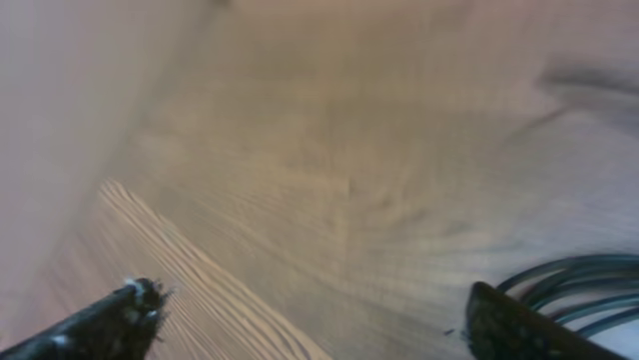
Input: camera to the point at [425, 173] distance pls
(in centimeters) Return JSON.
Output: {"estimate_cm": 25}
Input: what is distance of the point at [526, 151] to the camera
(in centimeters) Return JSON.
Output: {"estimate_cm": 22}
Input: what is distance between the point at [257, 200] and the point at [526, 151]
(in centimeters) Return JSON.
Output: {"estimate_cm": 24}
Input: I want to know how far the point at [233, 148] is from the camera. (in centimeters) Return JSON.
Output: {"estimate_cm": 40}
Input: The point at [257, 200] is how far from the camera in centimeters? Return JSON.
Output: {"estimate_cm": 34}
Input: Please tell me the depth of the point at [182, 262] as seen from the camera. (in centimeters) Return JSON.
Output: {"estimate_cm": 36}
Input: Between the point at [241, 163] and the point at [393, 36], what's the distance in centimeters? Return JSON.
Output: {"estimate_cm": 22}
Input: Please determine how far apart the point at [233, 148] and the point at [182, 262] are. (in centimeters) Return JSON.
Output: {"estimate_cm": 14}
